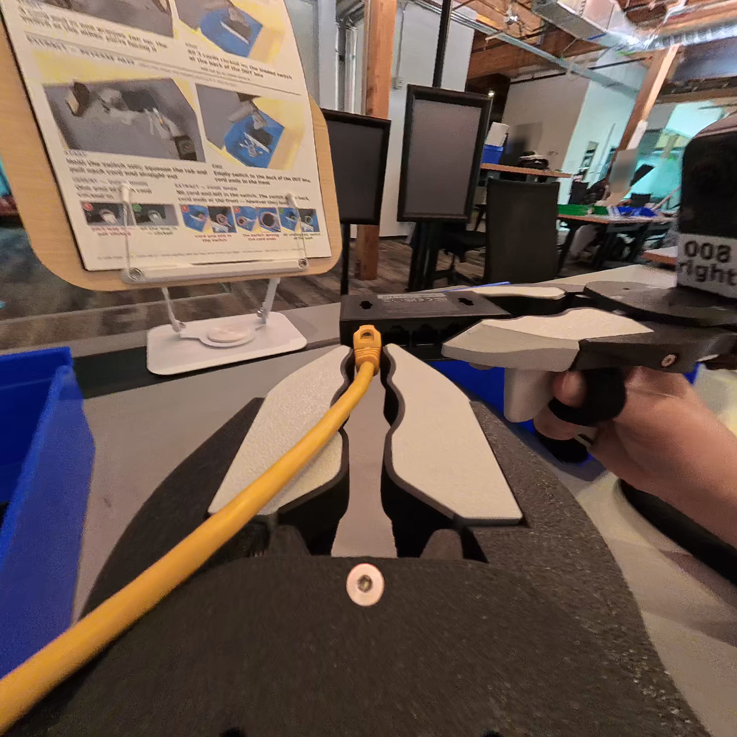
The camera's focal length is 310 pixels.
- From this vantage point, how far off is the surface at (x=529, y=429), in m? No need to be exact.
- 0.37 meters
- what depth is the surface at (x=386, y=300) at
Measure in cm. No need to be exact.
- 16 centimeters
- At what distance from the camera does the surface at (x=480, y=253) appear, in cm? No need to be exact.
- 499 centimeters
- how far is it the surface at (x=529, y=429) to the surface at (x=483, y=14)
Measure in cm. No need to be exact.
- 657 centimeters
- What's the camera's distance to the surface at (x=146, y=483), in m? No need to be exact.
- 0.28 meters
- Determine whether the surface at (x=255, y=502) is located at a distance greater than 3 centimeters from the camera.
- yes
